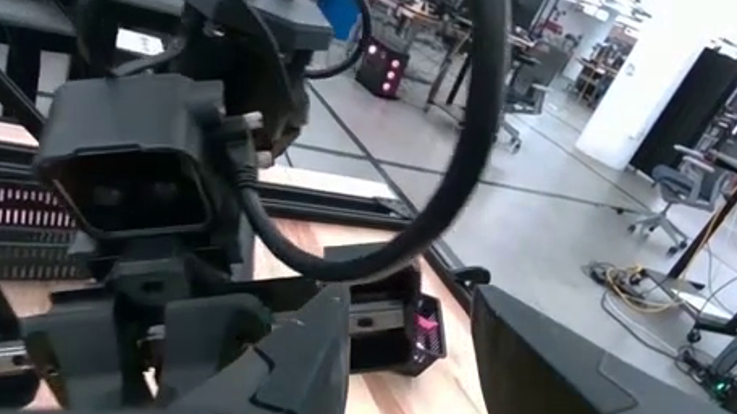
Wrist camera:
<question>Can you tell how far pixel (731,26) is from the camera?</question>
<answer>about 512.4 cm</answer>
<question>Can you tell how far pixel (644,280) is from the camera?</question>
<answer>about 380.4 cm</answer>
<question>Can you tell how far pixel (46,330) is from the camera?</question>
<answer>about 15.8 cm</answer>
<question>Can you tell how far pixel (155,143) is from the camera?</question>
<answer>about 15.4 cm</answer>
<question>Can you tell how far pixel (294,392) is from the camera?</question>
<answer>about 6.3 cm</answer>
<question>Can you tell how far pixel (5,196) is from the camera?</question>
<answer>about 53.9 cm</answer>
